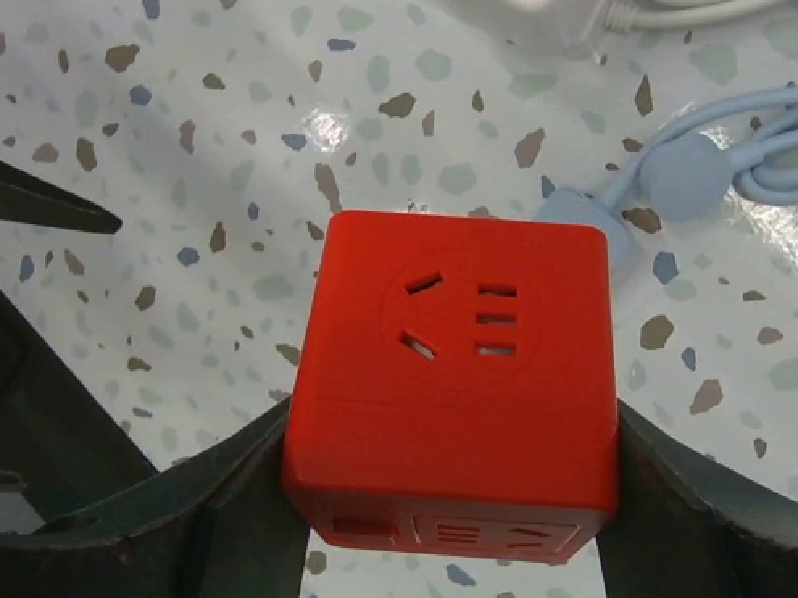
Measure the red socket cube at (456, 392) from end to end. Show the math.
Physical span: about 7.0 cm
Edge pixels: (444, 553), (470, 217)
Apparent span = sqrt((470 - 444)^2 + (553 - 217)^2) = 337 px
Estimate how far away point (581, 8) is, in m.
0.246
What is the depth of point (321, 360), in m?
0.115
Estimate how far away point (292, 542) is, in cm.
11.9
